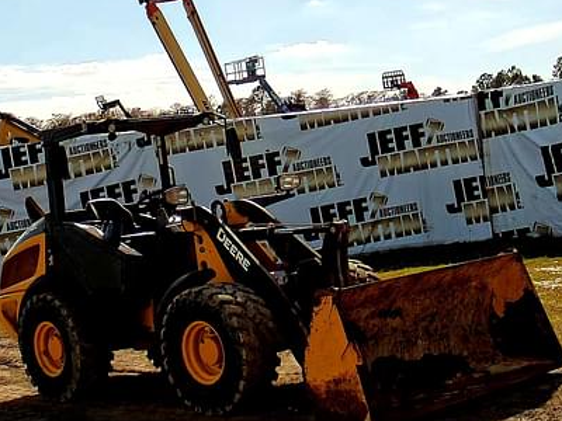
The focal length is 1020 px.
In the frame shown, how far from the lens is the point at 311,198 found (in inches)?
764

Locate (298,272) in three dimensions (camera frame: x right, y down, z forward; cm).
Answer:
(13, 48, 786)

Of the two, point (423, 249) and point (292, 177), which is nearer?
point (292, 177)

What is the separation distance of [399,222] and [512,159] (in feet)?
7.64

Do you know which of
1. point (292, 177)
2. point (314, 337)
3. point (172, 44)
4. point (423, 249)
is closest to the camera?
point (314, 337)

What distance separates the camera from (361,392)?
6.63 m

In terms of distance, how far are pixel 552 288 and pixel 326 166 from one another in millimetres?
7036

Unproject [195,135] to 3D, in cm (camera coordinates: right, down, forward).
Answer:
(-160, -142, 1914)

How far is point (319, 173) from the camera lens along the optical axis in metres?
19.4

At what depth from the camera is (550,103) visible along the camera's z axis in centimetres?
1834

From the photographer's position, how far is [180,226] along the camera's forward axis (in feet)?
27.4

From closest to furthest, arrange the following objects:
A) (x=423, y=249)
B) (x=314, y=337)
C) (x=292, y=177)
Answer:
1. (x=314, y=337)
2. (x=292, y=177)
3. (x=423, y=249)

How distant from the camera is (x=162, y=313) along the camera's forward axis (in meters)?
7.89

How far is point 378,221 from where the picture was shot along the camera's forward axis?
19.3 meters

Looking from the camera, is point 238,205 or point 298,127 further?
point 298,127

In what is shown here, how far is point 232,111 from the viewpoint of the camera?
40170mm

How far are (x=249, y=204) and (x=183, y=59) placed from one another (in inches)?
1212

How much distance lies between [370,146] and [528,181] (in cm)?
294

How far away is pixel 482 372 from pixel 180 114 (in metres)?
3.51

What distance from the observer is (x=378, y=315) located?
706cm

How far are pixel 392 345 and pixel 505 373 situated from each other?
101cm

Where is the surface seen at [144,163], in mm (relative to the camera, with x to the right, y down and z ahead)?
(-2542, -875, 18803)
